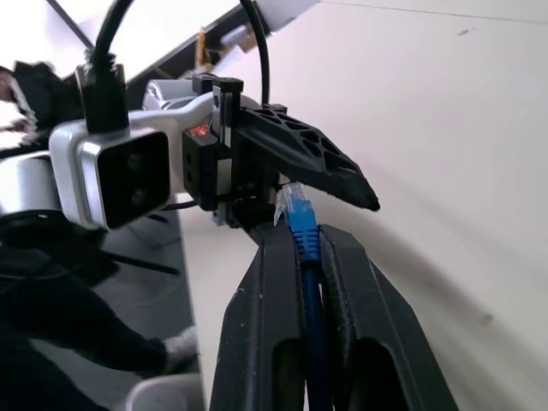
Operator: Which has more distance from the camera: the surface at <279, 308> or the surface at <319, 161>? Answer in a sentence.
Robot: As for the surface at <319, 161> and the surface at <279, 308>, the farther away is the surface at <319, 161>.
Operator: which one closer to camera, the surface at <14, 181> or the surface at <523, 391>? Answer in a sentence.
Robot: Of the two, the surface at <14, 181> and the surface at <523, 391>, the one nearest the camera is the surface at <523, 391>.
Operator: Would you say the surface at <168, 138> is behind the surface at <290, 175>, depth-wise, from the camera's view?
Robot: Yep.
